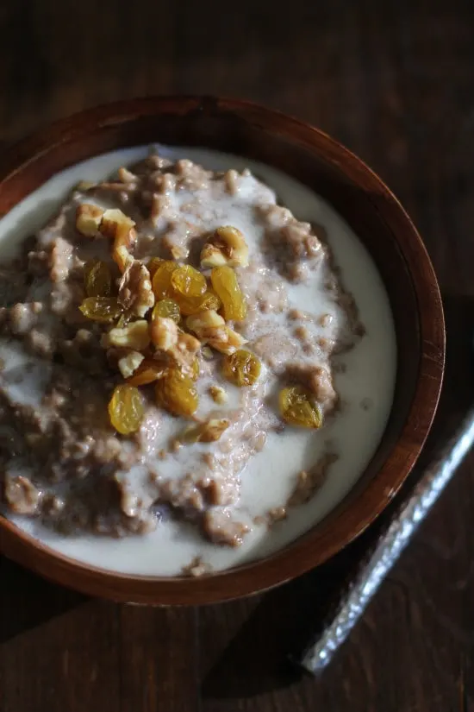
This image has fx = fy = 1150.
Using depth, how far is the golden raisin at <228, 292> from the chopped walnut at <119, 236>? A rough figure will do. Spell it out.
four centimetres

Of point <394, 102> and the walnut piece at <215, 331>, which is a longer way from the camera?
point <394, 102>

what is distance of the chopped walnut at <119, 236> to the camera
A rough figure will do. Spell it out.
thirty-four centimetres

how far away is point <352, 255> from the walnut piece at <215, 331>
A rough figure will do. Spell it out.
six centimetres

